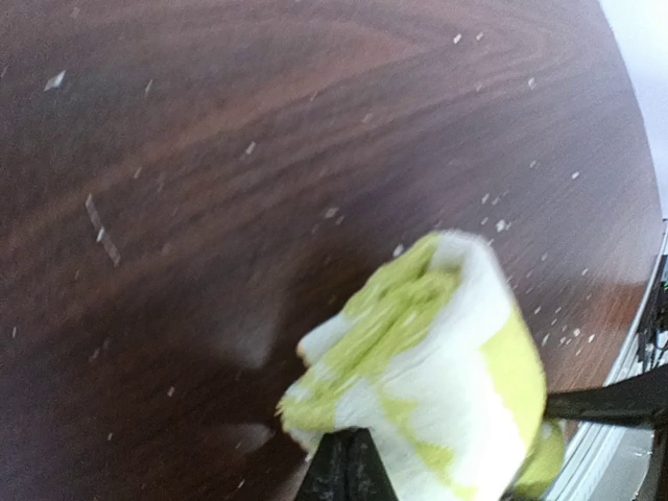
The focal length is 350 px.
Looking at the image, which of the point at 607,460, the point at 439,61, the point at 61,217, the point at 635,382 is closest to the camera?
the point at 61,217

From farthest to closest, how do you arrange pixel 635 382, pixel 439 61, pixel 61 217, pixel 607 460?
pixel 607 460
pixel 439 61
pixel 635 382
pixel 61 217

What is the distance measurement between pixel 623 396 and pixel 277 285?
0.430 feet

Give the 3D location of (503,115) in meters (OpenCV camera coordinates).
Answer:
(0.080, -0.072, 0.152)

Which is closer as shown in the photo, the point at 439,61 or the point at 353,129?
the point at 353,129

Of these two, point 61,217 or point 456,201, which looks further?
point 456,201

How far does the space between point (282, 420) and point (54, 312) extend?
0.070 metres

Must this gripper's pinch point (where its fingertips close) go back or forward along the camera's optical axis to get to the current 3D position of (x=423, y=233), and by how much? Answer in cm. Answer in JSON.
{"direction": "forward", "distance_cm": 3.0}

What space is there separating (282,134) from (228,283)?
45 mm

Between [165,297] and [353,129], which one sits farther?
[353,129]

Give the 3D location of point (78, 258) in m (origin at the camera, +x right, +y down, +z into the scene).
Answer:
(-0.065, -0.001, 0.070)

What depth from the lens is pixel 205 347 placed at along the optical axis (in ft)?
0.282

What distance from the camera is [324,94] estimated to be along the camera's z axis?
0.103m

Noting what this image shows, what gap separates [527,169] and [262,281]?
14.5 centimetres

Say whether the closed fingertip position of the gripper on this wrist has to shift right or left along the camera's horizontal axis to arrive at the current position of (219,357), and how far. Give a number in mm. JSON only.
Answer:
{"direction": "left", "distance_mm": 34}

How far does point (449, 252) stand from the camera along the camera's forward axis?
8.7cm

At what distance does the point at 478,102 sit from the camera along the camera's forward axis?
0.142 meters

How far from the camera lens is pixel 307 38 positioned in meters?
0.100

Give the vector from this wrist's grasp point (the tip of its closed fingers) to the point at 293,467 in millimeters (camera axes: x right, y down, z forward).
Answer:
(-16, 12, 4)

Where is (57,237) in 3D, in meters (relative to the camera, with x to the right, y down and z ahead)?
(-0.070, -0.006, 0.067)

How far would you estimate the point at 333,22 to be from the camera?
0.105m

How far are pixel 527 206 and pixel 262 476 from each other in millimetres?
165

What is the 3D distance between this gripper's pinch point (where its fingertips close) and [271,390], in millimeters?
27

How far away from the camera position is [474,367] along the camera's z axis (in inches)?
3.04

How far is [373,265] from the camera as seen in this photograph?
0.112 metres

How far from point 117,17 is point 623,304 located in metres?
0.391

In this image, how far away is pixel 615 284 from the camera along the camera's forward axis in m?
0.238
